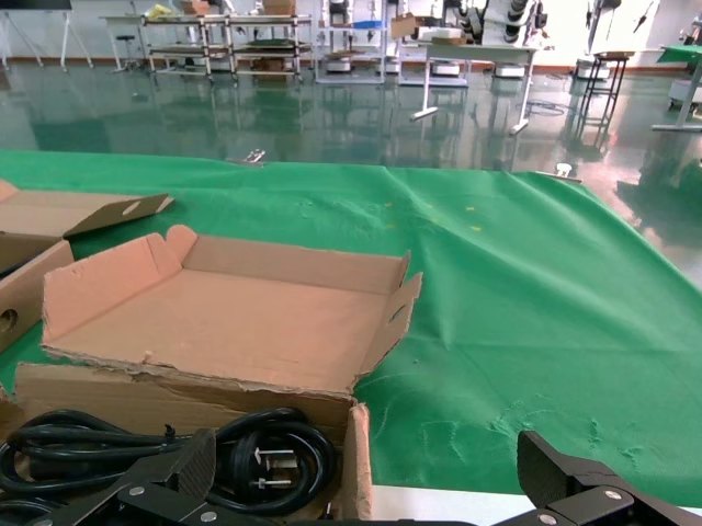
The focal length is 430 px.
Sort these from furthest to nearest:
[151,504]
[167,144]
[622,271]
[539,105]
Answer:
[539,105] → [167,144] → [622,271] → [151,504]

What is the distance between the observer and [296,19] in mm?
4178

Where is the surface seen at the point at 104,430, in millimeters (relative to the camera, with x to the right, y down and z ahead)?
(-153, 102, 262)

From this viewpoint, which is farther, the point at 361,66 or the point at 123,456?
the point at 361,66

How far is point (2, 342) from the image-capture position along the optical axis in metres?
0.343

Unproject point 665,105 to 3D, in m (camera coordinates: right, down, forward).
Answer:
(2.699, -1.383, 3.675)

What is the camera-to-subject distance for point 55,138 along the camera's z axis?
3.116m

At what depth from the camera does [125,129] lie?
3325mm

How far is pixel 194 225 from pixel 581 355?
44.7cm

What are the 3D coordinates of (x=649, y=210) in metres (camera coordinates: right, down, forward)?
(1.481, -0.272, 2.124)

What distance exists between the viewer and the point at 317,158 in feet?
9.053

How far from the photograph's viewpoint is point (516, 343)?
35.4cm

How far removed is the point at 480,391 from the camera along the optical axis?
0.312 m

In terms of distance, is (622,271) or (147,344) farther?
(622,271)

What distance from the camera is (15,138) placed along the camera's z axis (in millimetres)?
3108

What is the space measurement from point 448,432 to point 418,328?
104mm

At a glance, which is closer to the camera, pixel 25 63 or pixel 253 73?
pixel 253 73

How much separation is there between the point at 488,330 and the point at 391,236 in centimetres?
18.3

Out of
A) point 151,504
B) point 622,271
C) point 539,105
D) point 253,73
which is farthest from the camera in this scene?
point 253,73

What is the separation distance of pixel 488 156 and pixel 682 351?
2.583m

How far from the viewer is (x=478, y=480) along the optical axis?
25.6 centimetres

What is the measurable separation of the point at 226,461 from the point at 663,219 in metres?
2.405

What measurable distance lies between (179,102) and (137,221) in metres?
3.925
